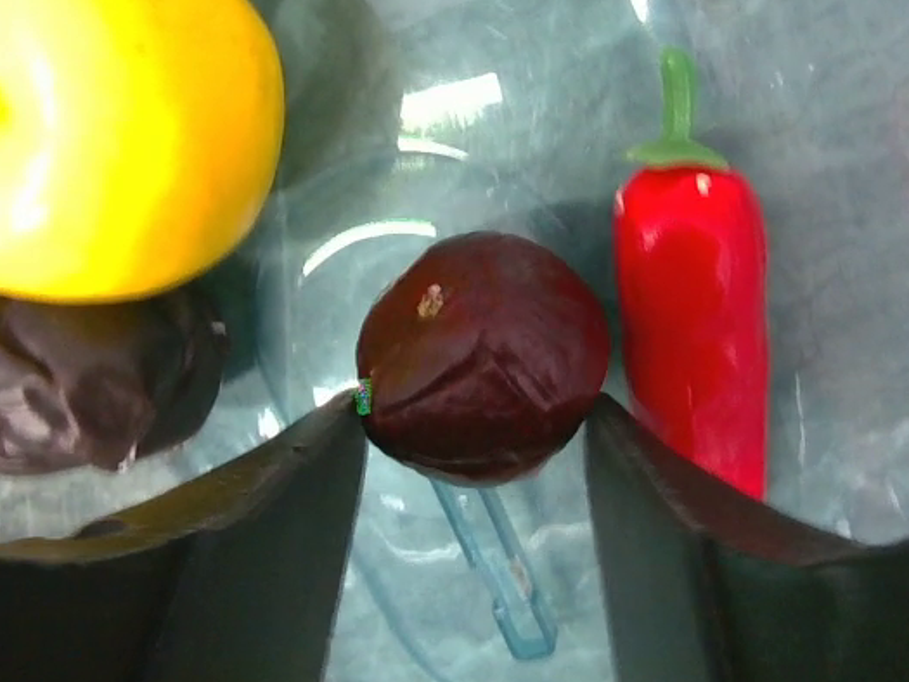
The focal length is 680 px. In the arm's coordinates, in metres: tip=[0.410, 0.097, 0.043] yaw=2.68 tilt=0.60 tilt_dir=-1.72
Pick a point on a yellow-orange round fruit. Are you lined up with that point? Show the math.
Yellow-orange round fruit: at (85, 104)
Spot straight below the gripper: (472, 409)
Offset right in the picture ~ -0.052 m
Offset up in the picture ~ 0.064 m
Picture right, in the arm's axes = (cos(yaw), sin(yaw)) = (cos(2.68), sin(2.68)) = (-0.895, 0.445)
Picture up, in the arm's axes = (-sin(yaw), cos(yaw)) = (-0.445, -0.895)
Move = offset right * picture right + offset up * picture up = -0.052 * (-0.895, 0.445) + 0.064 * (-0.445, -0.895) = (0.018, -0.080) m
New position = tip + move = (0.410, 0.097) + (0.018, -0.080) = (0.428, 0.017) m
Distance to move = sqrt(0.018**2 + (-0.080)**2) = 0.082 m
Lined up (within 0.02 m)? 0.082 >= 0.02, so no
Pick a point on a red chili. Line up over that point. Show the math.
Red chili: at (691, 312)
Spot straight below the gripper: (472, 409)
Offset right in the picture ~ 0.045 m
Offset up in the picture ~ 0.025 m
Picture right, in the arm's axes = (cos(yaw), sin(yaw)) = (cos(2.68), sin(2.68)) = (-0.895, 0.445)
Picture up, in the arm's axes = (-sin(yaw), cos(yaw)) = (-0.445, -0.895)
Move = offset right * picture right + offset up * picture up = 0.045 * (-0.895, 0.445) + 0.025 * (-0.445, -0.895) = (-0.051, -0.002) m
New position = tip + move = (0.410, 0.097) + (-0.051, -0.002) = (0.359, 0.095) m
Distance to move = sqrt((-0.051)**2 + (-0.002)**2) = 0.051 m
Lined up before the move (within 0.02 m)? 0.051 >= 0.02, so no
